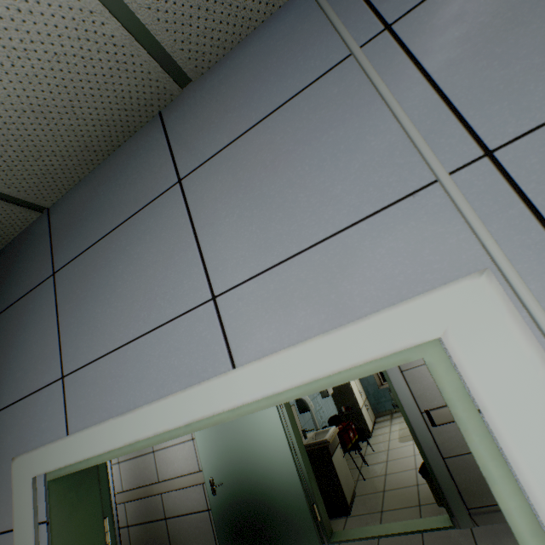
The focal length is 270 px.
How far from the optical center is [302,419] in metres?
5.07

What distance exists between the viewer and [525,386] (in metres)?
0.52

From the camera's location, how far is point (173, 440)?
183 inches

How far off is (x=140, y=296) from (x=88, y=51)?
2.75 ft

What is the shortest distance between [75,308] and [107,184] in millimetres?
569

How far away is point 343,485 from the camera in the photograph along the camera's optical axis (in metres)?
3.98

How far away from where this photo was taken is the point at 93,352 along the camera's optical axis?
3.56 feet

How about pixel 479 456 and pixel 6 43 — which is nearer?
pixel 479 456

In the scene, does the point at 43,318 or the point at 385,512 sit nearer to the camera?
the point at 43,318

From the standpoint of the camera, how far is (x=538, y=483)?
1.62 ft

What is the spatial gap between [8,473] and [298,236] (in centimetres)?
161

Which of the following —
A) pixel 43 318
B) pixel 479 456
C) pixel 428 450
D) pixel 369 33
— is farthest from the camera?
pixel 428 450

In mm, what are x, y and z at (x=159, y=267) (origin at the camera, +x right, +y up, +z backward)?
(-417, 17, -1008)

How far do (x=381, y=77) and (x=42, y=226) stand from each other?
167 centimetres

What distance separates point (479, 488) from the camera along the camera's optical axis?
2.92 metres

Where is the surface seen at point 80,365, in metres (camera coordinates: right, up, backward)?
(-0.78, -0.38, -1.10)

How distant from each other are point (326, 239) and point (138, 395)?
83 cm

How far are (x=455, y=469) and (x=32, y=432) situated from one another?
3.88 meters

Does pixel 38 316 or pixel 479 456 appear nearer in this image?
pixel 479 456

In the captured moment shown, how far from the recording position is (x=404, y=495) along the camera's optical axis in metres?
3.82

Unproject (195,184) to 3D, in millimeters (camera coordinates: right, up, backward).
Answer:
(-283, 324, -1002)

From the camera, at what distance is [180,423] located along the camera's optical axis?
84 cm

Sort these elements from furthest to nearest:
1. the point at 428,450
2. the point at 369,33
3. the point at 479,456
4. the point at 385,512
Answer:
the point at 385,512 → the point at 428,450 → the point at 369,33 → the point at 479,456
